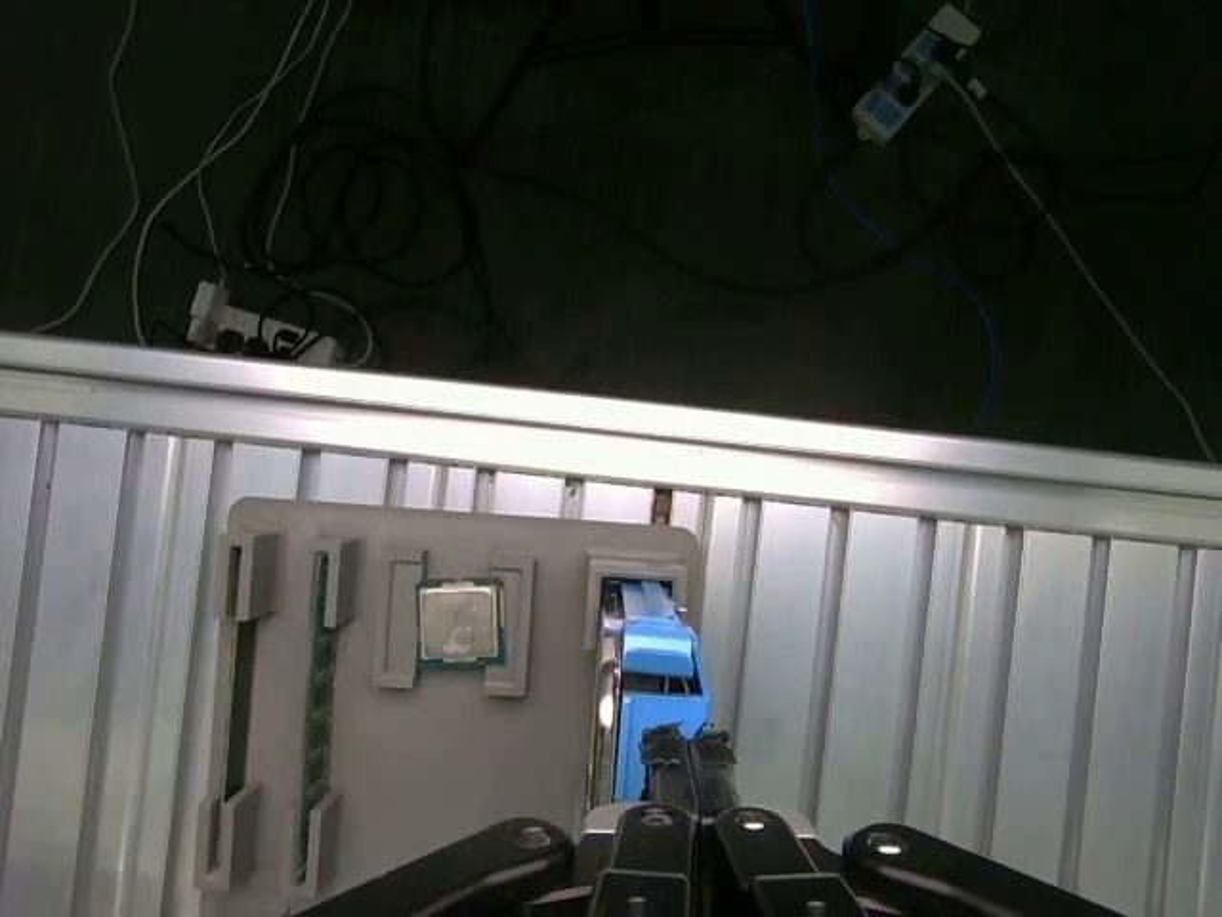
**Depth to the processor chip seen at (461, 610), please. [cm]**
31.6 centimetres.

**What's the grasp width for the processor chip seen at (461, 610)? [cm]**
3.5 centimetres.

